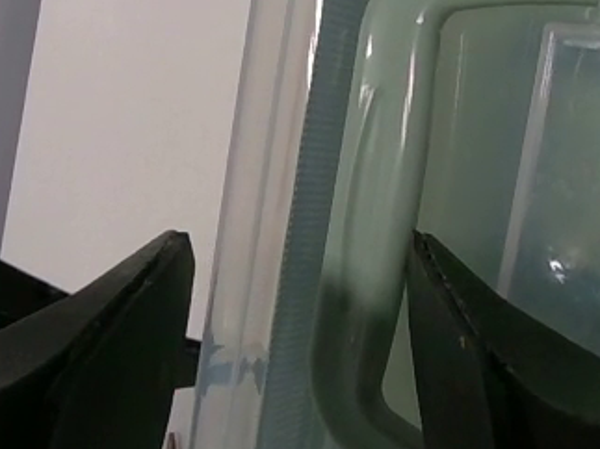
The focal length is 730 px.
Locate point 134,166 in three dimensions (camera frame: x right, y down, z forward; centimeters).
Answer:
(-12.8, -4.6, 57.1)

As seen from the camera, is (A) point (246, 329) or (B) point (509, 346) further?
(A) point (246, 329)

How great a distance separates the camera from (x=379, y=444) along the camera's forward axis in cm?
14.7

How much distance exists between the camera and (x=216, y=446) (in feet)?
0.68

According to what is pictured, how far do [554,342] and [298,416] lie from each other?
94 millimetres

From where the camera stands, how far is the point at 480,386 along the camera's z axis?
8.3 cm

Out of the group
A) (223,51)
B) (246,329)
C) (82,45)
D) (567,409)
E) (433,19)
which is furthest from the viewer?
(82,45)

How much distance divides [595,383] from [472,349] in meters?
0.02

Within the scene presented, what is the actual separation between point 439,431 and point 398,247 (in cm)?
4.5

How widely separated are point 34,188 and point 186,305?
1.893ft

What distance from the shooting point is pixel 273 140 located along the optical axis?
18.5cm

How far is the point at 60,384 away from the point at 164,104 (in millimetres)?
481

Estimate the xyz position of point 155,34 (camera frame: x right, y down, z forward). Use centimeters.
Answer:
(-11.0, -14.6, 55.0)

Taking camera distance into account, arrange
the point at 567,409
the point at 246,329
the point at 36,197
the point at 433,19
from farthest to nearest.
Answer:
the point at 36,197 → the point at 246,329 → the point at 433,19 → the point at 567,409

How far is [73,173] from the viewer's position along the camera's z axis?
2.074 ft

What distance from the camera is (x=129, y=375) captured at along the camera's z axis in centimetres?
10.7

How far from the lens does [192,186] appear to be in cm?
52.4

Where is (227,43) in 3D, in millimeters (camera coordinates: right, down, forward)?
(-50, -125, 495)

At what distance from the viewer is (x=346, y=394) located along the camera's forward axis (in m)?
0.15

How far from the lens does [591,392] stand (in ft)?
0.24

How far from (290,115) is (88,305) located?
0.287ft

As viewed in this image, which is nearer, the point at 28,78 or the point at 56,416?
the point at 56,416
